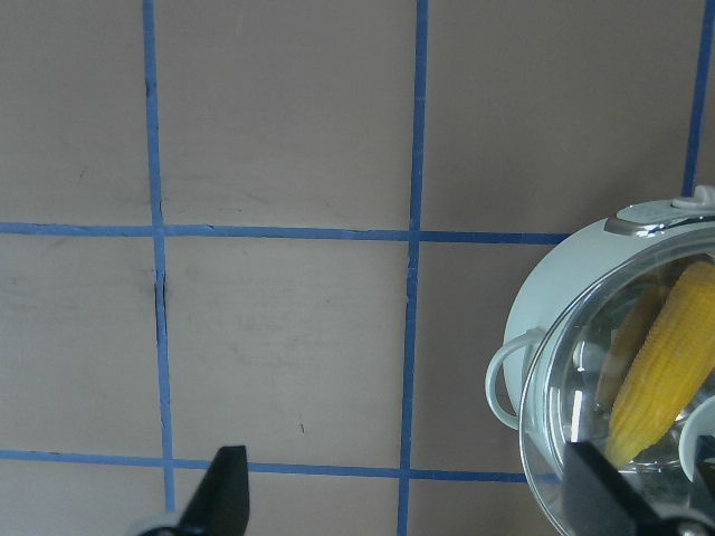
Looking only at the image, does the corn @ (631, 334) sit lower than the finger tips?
No.
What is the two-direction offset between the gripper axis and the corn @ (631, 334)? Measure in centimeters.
Move the gripper 21.8 cm to the right and 2.7 cm down.
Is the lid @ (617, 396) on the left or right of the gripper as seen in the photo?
Hmm, right.
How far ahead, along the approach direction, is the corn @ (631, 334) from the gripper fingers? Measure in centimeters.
27.6 cm forward.
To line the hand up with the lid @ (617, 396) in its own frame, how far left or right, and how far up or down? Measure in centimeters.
The alignment correction needed for the lid @ (617, 396) in gripper coordinates is 19.8 cm to the right and 7.4 cm down.
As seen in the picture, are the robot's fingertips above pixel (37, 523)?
Yes.
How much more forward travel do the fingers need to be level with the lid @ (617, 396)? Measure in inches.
Roughly 10.1 in.
